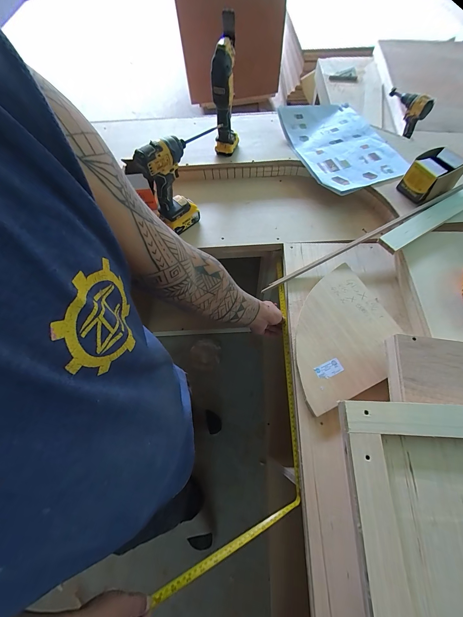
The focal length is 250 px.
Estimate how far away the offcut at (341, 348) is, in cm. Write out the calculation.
Edges: (303, 393), (400, 328)
Actual span ~ 28.1 cm
Span in pixels = sqrt((400 - 303)**2 + (393 - 328)**2) = 117 px
Depth = focal length * actual span / span in pixels = 250 * 28.1 / 117 = 60.0 cm
